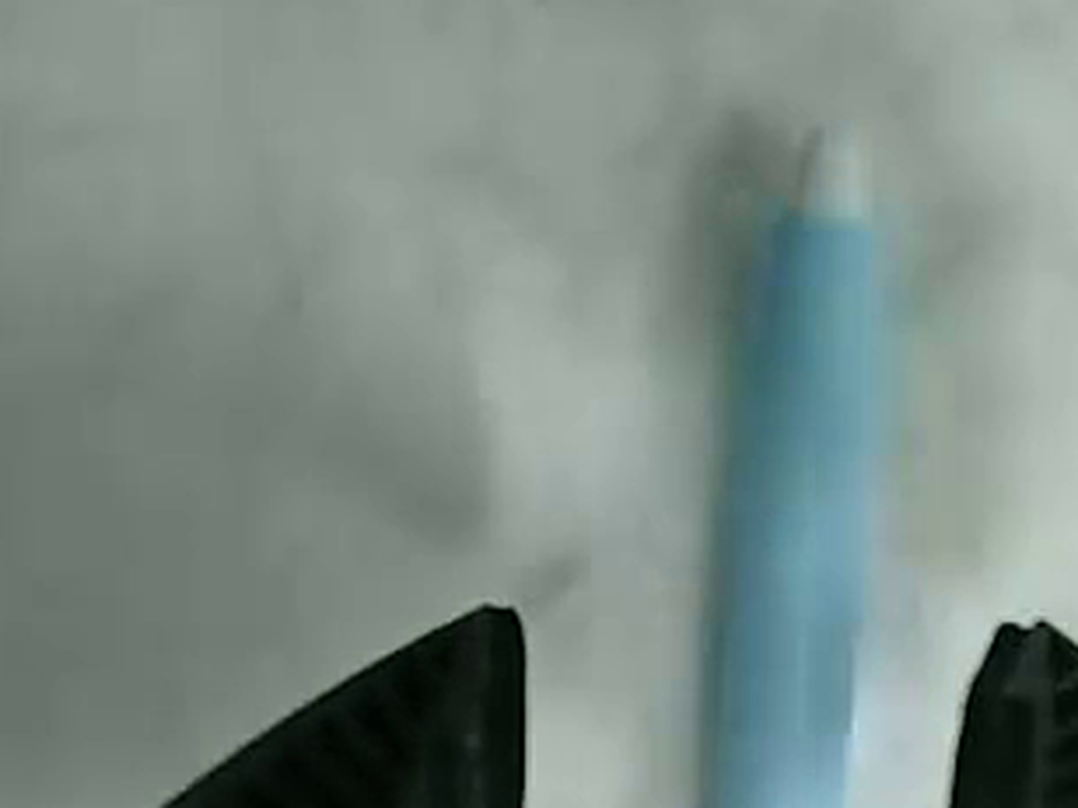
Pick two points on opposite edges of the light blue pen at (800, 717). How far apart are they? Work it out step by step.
Physical span ~ 1.6 cm
Opposite edges: (703, 708), (853, 723)
Span in pixels = sqrt((853 - 703)**2 + (723 - 708)**2) = 151 px
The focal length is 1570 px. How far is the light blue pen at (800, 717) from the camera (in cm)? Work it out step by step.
Distance from the camera = focal length * physical span / span in pixels = 1570 * 1.6 / 151 = 16.6 cm
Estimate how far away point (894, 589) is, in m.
0.163
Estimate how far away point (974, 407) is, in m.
0.157
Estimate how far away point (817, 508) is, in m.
0.152
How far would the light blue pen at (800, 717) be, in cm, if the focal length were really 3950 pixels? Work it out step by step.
Distance from the camera = focal length * physical span / span in pixels = 3950 * 1.6 / 151 = 41.9 cm
